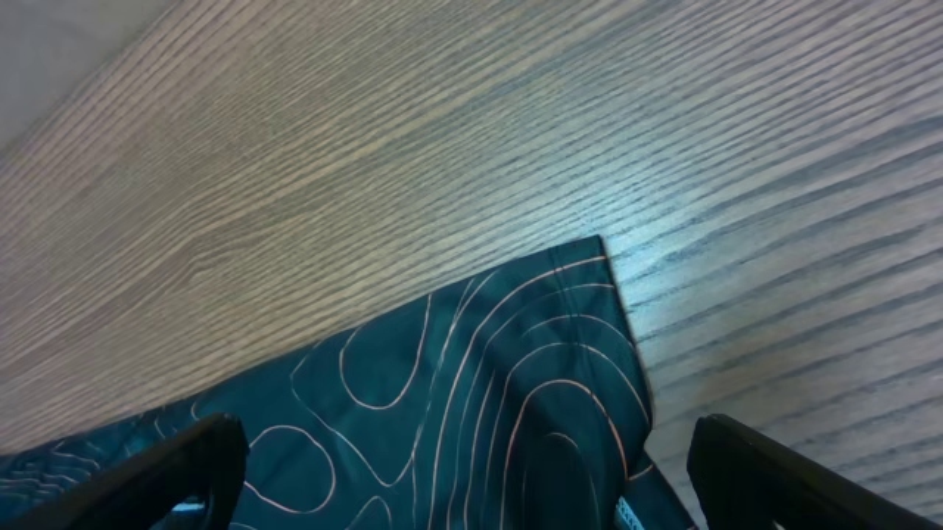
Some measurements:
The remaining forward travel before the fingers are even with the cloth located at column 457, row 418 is eight centimetres.
